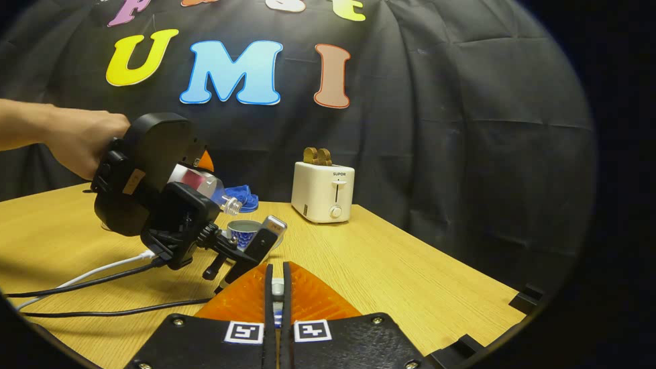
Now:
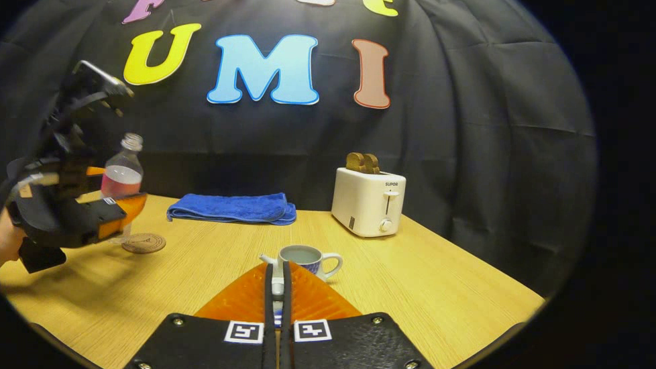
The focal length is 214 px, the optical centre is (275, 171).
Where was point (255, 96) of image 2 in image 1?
[223, 98]
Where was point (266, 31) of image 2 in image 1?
[237, 37]
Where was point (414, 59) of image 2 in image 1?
[377, 62]
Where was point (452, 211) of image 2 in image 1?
[409, 203]
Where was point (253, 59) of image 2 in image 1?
[222, 63]
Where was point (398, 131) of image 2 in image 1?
[356, 128]
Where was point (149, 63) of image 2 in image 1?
[130, 65]
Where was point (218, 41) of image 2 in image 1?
[192, 47]
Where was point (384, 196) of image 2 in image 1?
[332, 185]
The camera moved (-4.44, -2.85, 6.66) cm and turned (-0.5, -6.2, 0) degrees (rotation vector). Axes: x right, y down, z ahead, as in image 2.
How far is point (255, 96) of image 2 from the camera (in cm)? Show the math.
Match in image 1: (223, 98)
Lens distortion: too large to triangulate
Estimated depth: about 64.0 cm
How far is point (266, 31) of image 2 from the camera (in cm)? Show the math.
Match in image 1: (237, 37)
Lens distortion: too large to triangulate
Estimated depth: about 61.9 cm
